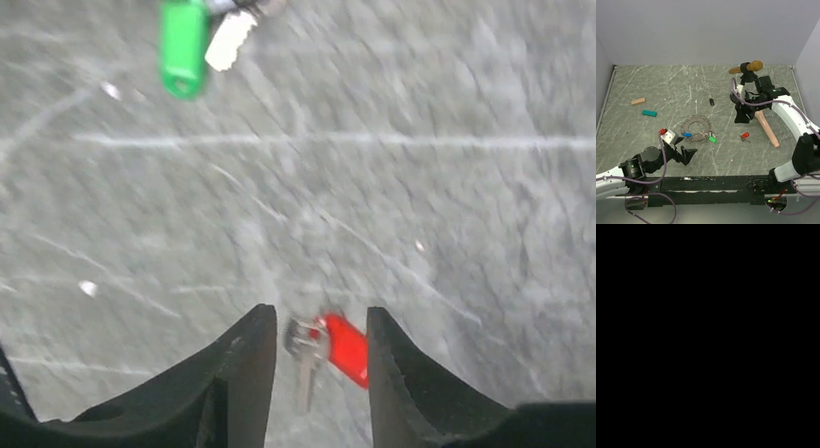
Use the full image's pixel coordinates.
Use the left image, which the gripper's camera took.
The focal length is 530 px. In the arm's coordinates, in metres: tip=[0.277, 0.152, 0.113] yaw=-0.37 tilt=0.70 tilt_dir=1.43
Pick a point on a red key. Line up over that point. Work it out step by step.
Red key: at (338, 349)
Where the gripper would land: (370, 250)
Offset right in the image ≈ -0.016 m
Offset up in the image ≈ -0.050 m
Image right, in the arm's axes = (cos(yaw), sin(yaw)) = (cos(-0.37), sin(-0.37)) = (0.932, -0.362)
Image up, in the arm's axes = (-sin(yaw), cos(yaw)) = (0.362, 0.932)
Move = offset right · image right + offset up · image up = -0.016 · (0.932, -0.362) + (-0.050) · (0.362, 0.932) = (-0.033, -0.041) m
New position = tip + move = (0.277, 0.152) + (-0.033, -0.041) = (0.244, 0.111) m
Distance to move = √((-0.033)² + (-0.041)²) = 0.053 m
Lined up to begin with (within 0.02 m)? 0.053 ≥ 0.02, so no
